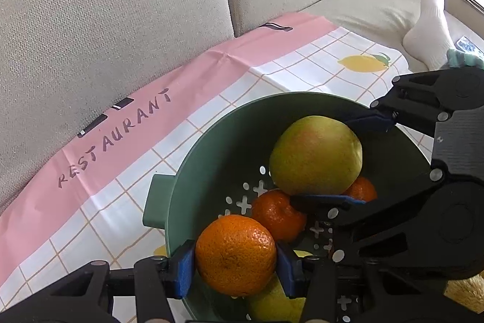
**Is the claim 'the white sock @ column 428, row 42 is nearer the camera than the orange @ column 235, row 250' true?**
no

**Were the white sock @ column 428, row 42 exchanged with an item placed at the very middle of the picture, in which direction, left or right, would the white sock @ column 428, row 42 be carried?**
left

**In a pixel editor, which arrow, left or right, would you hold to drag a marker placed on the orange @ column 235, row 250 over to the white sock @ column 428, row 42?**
right

